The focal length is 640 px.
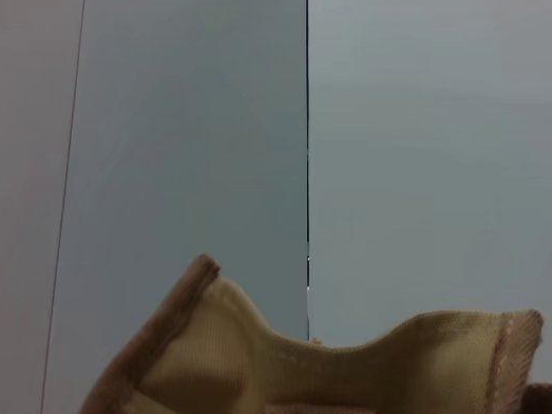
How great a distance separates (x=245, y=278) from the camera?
75.8 cm

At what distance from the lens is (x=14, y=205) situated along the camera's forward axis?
0.518 m

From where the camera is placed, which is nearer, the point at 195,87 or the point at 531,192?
the point at 195,87

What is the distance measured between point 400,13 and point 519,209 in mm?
337

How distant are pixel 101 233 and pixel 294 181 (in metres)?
0.354

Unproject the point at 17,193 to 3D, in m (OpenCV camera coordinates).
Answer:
(-0.206, -0.011, 0.523)

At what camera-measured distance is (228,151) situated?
0.768 metres

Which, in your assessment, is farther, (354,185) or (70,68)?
(354,185)

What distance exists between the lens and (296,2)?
0.967m

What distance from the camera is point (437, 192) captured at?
0.895 m

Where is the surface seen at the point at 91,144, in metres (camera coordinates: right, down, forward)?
(-0.170, -0.058, 0.597)

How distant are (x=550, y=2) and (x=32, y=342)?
0.857 metres

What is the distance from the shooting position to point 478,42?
0.950 m

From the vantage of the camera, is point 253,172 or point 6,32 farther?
point 253,172

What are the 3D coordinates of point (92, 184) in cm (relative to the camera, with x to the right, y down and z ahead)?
(-16.7, -2.1, 59.1)

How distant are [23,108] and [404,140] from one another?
540mm

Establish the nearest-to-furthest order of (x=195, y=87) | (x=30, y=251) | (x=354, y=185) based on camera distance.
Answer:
(x=30, y=251)
(x=195, y=87)
(x=354, y=185)

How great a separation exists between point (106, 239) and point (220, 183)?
0.184 meters

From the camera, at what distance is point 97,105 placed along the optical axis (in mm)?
609

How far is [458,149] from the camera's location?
911 mm

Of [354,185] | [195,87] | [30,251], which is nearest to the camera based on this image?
[30,251]

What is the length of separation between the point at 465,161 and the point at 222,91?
367 mm

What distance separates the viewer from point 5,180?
0.515 meters
